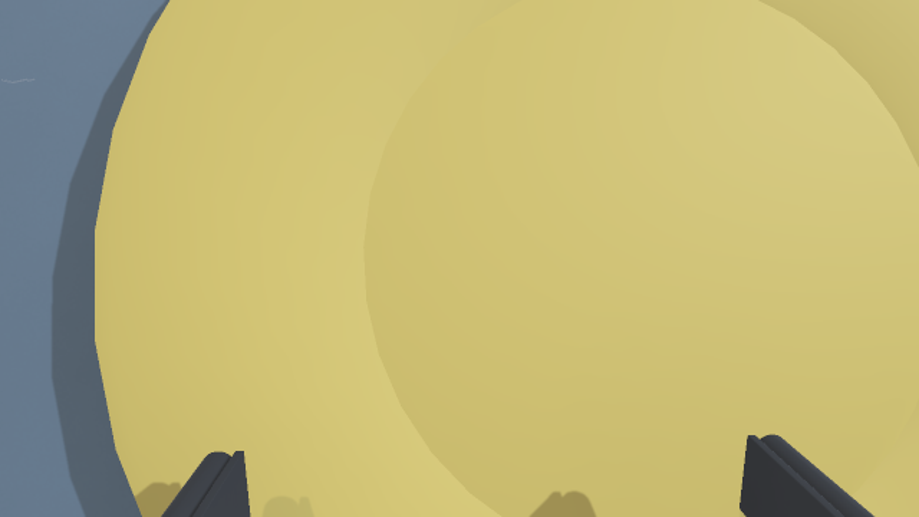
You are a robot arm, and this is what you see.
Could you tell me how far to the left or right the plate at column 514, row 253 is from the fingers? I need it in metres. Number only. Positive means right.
0.007
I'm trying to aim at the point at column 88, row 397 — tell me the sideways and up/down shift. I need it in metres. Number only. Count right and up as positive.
[-0.086, 0.004]
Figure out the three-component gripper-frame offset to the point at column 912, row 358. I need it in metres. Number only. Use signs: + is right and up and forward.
[0.102, 0.008, 0.032]
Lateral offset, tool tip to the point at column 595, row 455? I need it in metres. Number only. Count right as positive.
0.024
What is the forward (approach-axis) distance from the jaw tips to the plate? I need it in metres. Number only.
0.036
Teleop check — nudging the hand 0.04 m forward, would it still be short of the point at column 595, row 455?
No.
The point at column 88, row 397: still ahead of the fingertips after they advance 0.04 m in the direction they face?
No.
